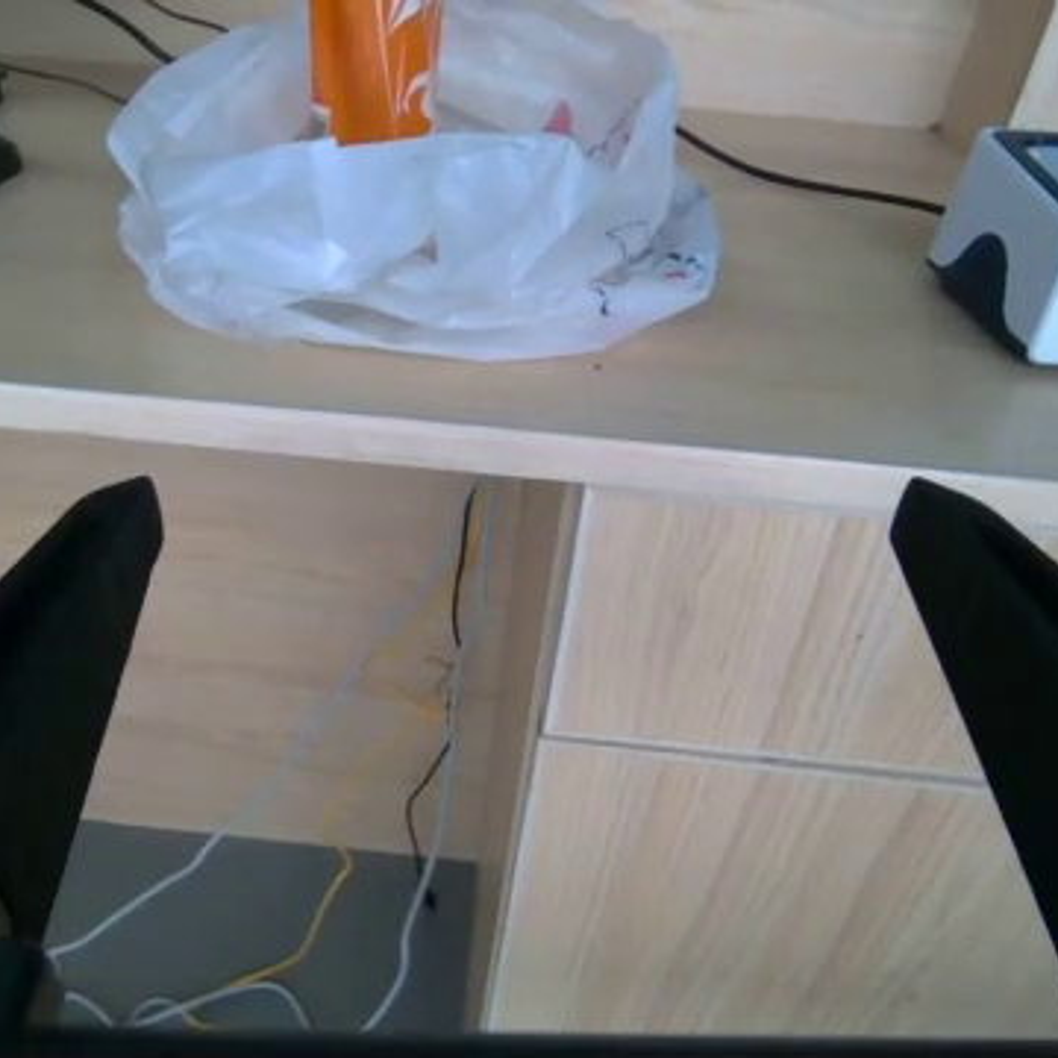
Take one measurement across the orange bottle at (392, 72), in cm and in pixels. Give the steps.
Real span: about 5.5 cm
Opposite edges: (315, 72), (436, 72)
Apparent span = 436 - 315 = 121 px
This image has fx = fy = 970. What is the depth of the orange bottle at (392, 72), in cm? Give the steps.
Depth = focal length * real span / apparent span = 970 * 5.5 / 121 = 44.1 cm
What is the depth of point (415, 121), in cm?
45.0
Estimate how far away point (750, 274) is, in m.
0.466
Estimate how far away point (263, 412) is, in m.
0.331
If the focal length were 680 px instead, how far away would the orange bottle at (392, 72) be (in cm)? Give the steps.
Depth = focal length * real span / apparent span = 680 * 5.5 / 121 = 30.9 cm
